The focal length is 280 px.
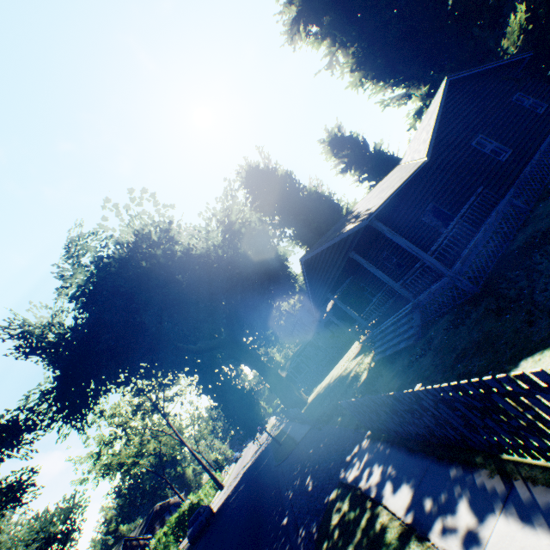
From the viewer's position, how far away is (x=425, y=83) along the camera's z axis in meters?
19.7

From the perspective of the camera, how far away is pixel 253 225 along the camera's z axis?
25.1 metres

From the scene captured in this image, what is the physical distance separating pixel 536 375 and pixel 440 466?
3.19 metres

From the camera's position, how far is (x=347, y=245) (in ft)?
41.3

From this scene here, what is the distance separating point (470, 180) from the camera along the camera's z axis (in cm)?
1191

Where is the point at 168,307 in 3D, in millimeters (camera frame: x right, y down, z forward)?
(-9534, 2895, 24703)

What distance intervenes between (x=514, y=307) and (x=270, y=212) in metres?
20.9

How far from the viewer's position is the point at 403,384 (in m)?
9.16

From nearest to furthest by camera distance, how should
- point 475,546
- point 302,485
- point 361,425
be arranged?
1. point 475,546
2. point 361,425
3. point 302,485

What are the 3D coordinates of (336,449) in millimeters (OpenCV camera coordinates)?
(2240, 6374, 10023)

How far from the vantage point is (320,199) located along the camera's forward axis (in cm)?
2514

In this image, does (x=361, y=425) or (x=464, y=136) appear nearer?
(x=361, y=425)

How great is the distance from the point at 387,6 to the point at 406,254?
684 inches

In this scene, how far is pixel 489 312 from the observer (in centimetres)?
758

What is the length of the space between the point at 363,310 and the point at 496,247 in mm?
15228

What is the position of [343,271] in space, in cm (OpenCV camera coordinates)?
(387, -17, 1558)

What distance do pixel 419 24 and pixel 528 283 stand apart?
20599 mm

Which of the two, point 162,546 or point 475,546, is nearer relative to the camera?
point 475,546

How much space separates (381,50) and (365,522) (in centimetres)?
2650

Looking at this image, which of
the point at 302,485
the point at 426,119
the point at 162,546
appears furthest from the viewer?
the point at 162,546

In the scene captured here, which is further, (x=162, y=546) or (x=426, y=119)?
(x=162, y=546)

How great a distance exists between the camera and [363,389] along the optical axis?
13.1 metres

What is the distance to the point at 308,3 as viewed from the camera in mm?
22109
